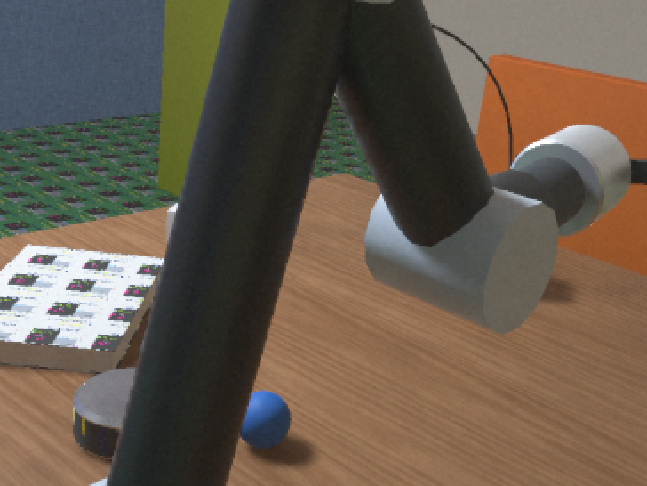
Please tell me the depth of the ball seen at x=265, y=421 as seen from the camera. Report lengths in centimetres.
64.0 cm.
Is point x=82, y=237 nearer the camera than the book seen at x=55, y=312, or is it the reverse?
The book seen at x=55, y=312.
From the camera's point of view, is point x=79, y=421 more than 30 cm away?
Yep.
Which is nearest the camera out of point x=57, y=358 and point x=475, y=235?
Point x=475, y=235.
